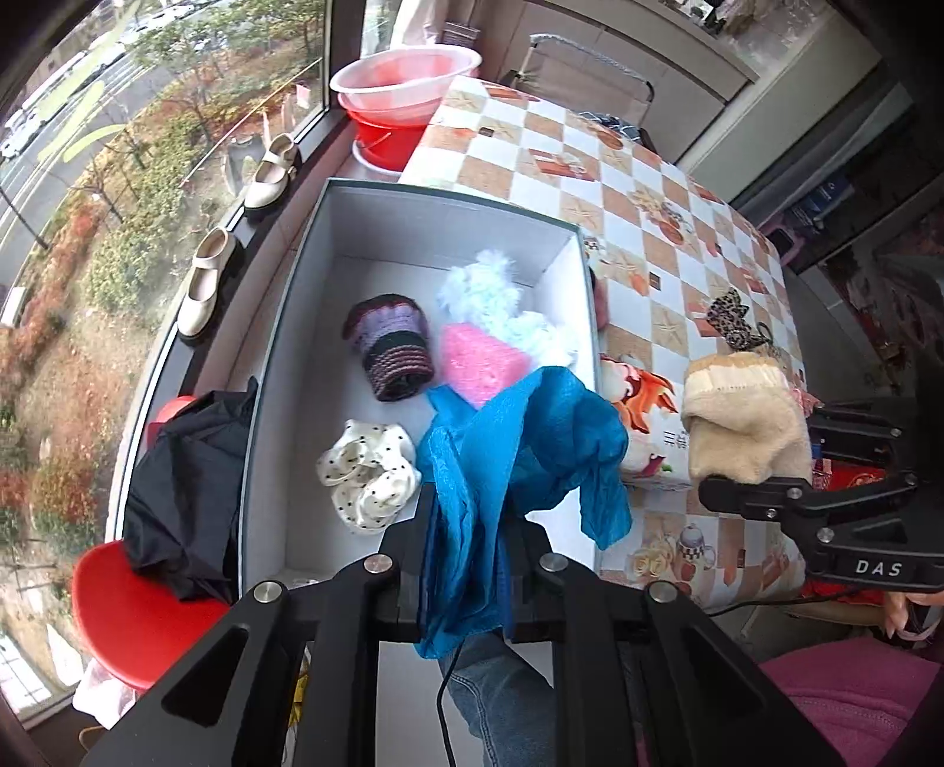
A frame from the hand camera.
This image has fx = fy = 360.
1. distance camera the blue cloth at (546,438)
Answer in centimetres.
12 centimetres
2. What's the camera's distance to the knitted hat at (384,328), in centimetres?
25 centimetres
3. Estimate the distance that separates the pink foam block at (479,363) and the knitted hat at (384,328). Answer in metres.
0.08 metres
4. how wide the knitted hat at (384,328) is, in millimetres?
55 millimetres
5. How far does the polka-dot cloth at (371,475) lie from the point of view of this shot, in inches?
9 inches
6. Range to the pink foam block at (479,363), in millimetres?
232 millimetres
